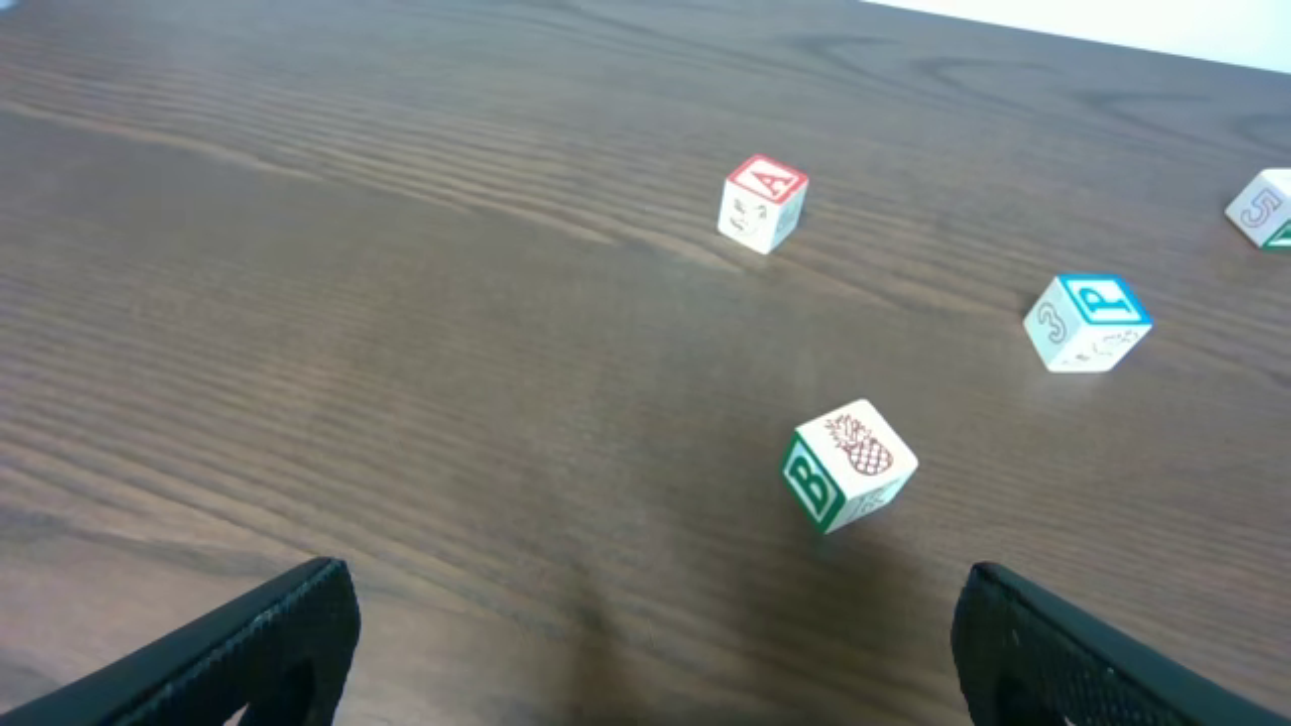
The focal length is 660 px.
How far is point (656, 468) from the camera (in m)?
0.240
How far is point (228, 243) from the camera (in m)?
0.300
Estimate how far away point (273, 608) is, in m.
0.076
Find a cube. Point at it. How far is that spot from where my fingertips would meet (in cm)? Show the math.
Where the fingertips would meet: at (644, 596), depth ≈ 9.5 cm
Cube: at (850, 466), depth ≈ 21.1 cm
Forward = object depth - fingertip depth = 21.1 - 9.5 = 11.6 cm
Right of the fingertips ≈ 6.5 cm
Down from the fingertips ≈ -0.1 cm
Distance = √(forward² + right² + down²) = √(11.6² + 6.5² + (-0.1)²) = 13.3 cm
